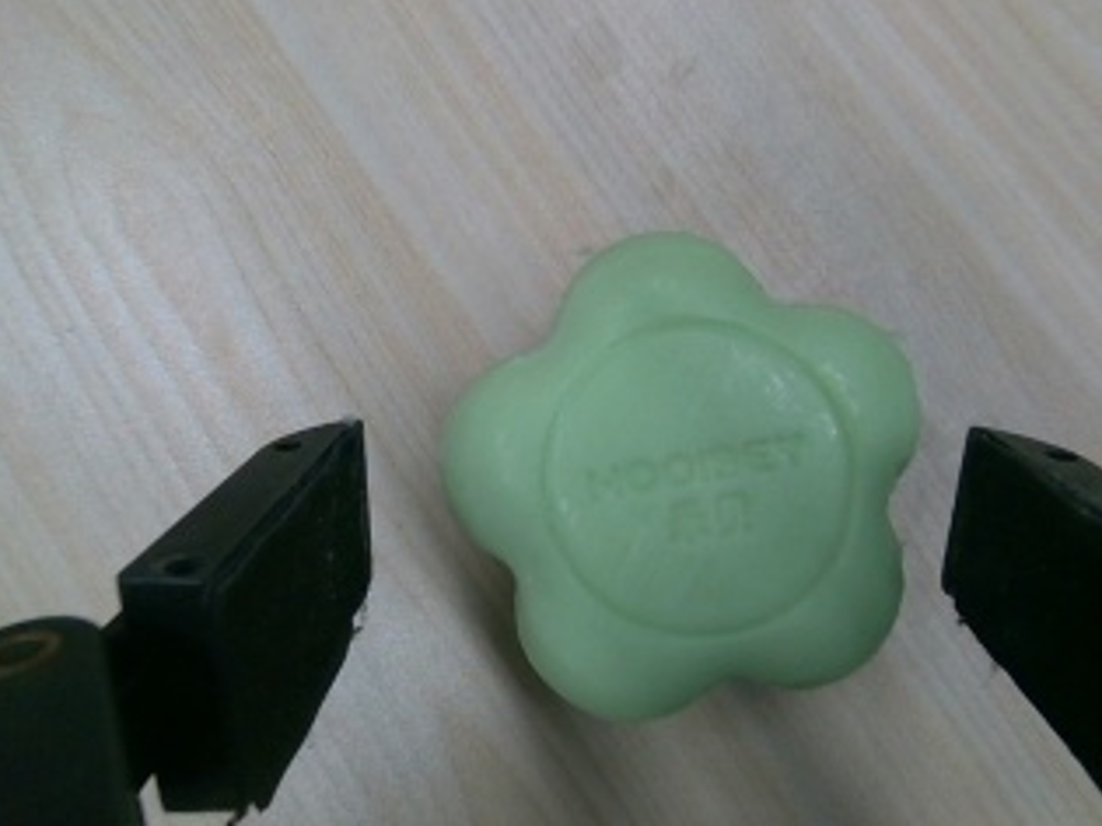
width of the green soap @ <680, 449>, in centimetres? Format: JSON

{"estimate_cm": 6.1}

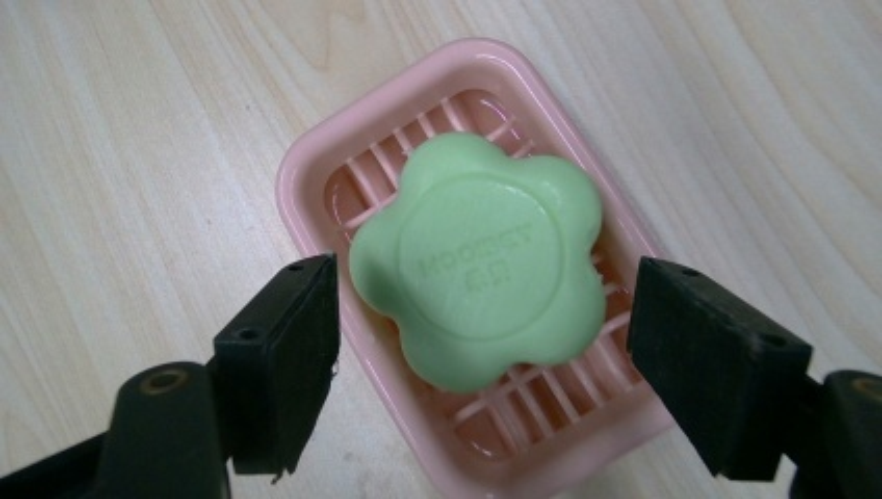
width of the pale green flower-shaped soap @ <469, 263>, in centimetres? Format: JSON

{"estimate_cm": 5.8}

